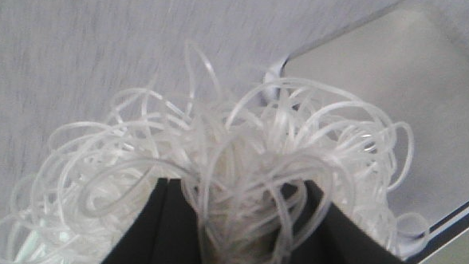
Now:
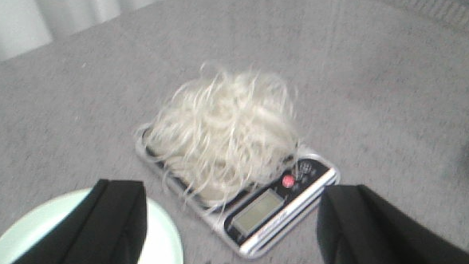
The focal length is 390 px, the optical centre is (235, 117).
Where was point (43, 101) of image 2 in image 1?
out of view
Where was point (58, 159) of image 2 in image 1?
[140, 77]
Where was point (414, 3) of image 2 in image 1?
out of view
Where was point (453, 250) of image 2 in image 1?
on the gripper
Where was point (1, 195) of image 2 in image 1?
[55, 119]
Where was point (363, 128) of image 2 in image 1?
out of view
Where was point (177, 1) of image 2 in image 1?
out of view
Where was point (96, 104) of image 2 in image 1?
out of view
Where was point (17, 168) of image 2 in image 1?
[80, 78]
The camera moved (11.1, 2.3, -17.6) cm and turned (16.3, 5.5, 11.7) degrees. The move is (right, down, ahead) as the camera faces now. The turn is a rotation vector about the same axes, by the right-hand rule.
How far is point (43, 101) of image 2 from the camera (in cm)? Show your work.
Match in image 1: out of view, so can't triangulate
Estimated depth ~ 54.8 cm
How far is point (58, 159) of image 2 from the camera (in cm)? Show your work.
Match in image 1: (140, 77)
Lens distortion: small
Corrected for the turn = (140, 77) rotated by (-16.3, -5.5, -11.7) degrees = (102, 214)
Disparity in y = 214 - 159 = 55 px
Pixels from centre = 214 - 117 = 97 px
Depth = (focal length * move down - pixels from centre * move ahead) / disparity = (390 * 2.3 - 97 * (-17.6)) / 55 = (897 - (-1707.2)) / 55 = 2604.2 / 55 = 47.3 cm
